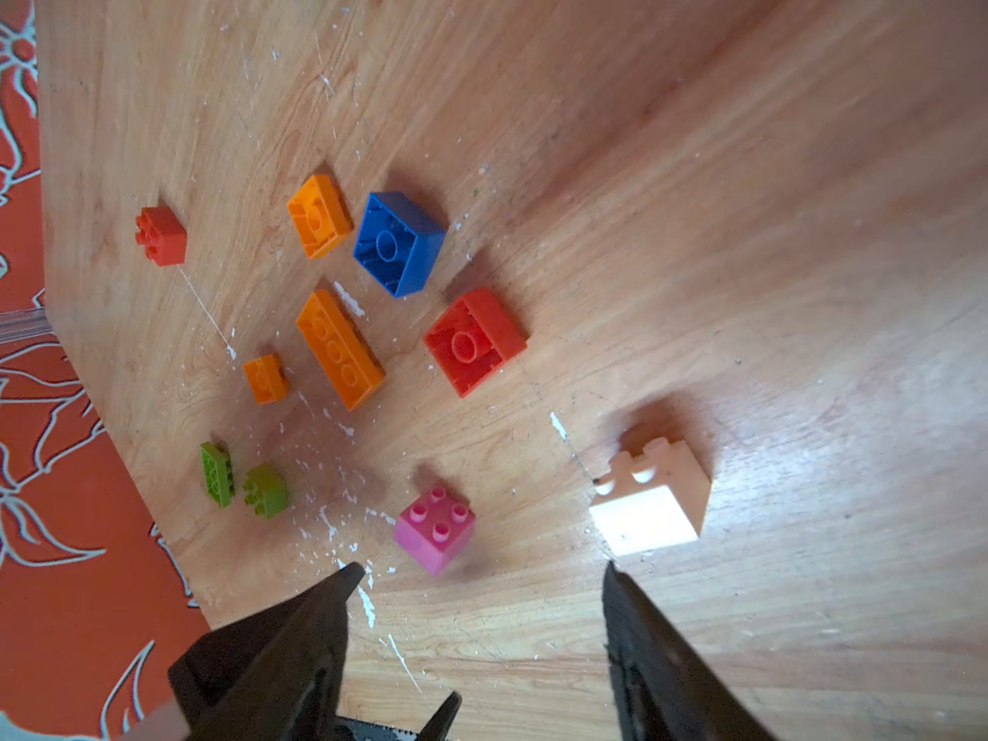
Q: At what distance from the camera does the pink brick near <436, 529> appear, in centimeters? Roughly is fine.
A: Somewhere near 22 cm.
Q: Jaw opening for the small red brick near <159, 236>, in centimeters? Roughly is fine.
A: About 4 cm across.
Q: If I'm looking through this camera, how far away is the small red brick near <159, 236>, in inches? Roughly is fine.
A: About 13 in.
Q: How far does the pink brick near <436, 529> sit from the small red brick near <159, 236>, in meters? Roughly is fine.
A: Roughly 0.31 m.
